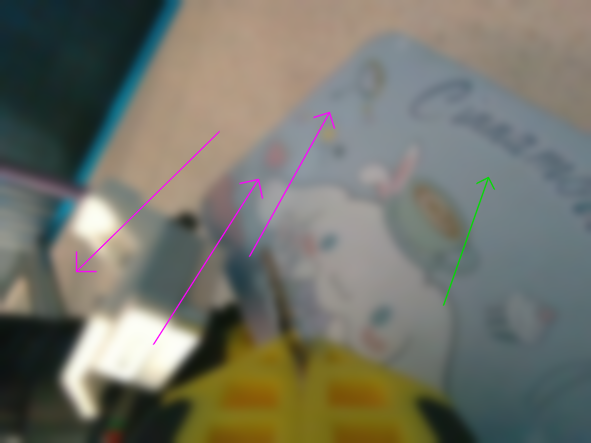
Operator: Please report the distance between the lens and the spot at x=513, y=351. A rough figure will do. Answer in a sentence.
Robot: Along the camera's viewing axis, the spot at x=513, y=351 is 10 cm out.
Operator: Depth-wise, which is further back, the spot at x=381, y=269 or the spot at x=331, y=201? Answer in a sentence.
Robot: In terms of distance to the camera, between the spot at x=381, y=269 and the spot at x=331, y=201 the larger belongs to the spot at x=331, y=201.
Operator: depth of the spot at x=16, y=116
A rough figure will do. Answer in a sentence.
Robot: The camera sees the spot at x=16, y=116 at a depth of 53 cm.
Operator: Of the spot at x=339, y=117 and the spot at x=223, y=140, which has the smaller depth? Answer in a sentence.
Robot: Weighing the spot at x=339, y=117 against the spot at x=223, y=140 for camera distance, the nearer is the spot at x=339, y=117.
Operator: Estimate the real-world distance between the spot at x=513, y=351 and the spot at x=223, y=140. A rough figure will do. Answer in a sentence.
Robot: distance from the spot at x=513, y=351 to the spot at x=223, y=140 is roughly 31 cm
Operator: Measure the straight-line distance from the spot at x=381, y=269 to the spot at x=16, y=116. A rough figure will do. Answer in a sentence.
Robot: Between the spot at x=381, y=269 and the spot at x=16, y=116, the distance is 63 cm.
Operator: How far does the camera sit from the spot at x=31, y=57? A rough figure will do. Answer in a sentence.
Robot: From where the picture was taken, the spot at x=31, y=57 is about 51 cm away.
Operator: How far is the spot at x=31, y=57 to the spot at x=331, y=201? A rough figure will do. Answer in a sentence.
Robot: The straight-line distance between the spot at x=31, y=57 and the spot at x=331, y=201 is 58 cm.
